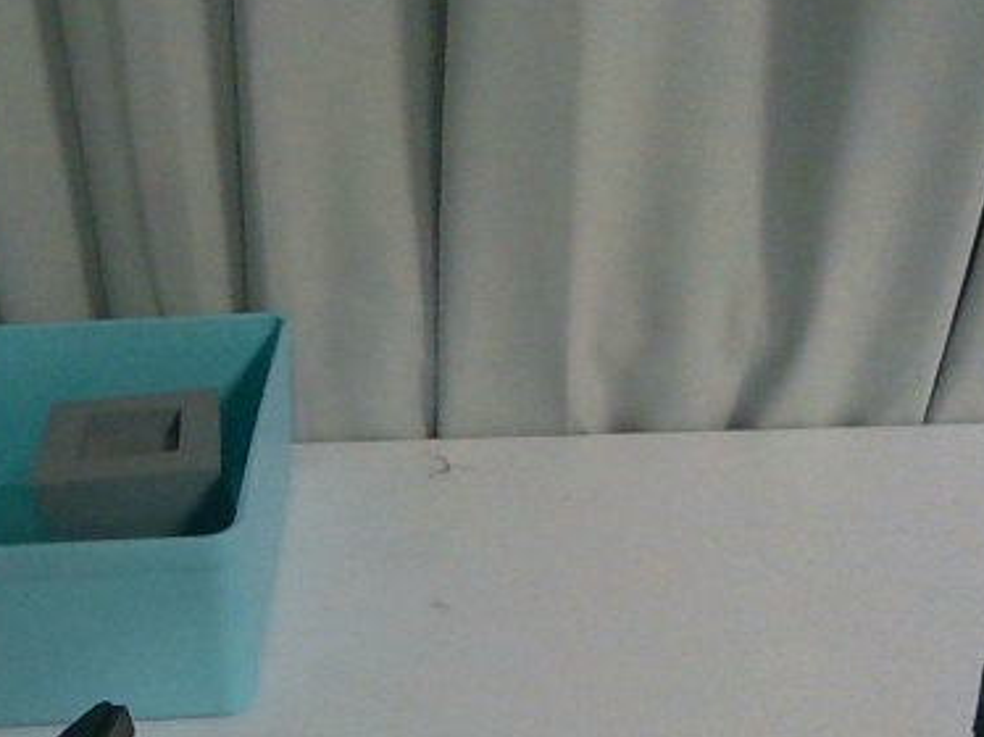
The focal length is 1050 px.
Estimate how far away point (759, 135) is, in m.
0.589
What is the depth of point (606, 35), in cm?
54.3
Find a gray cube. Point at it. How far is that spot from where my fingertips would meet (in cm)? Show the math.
Where the fingertips would meet: at (513, 711), depth ≈ 10.0 cm
Gray cube: at (127, 464), depth ≈ 50.1 cm
Forward = object depth − fingertip depth = 50.1 − 10.0 = 40.1 cm
Right of the fingertips ≈ -15.3 cm
Down from the fingertips ≈ -2.8 cm
Total distance = √(forward² + right² + down²) = √(40.1² + (-15.3)² + (-2.8)²) = 43.0 cm
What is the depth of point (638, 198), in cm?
60.8
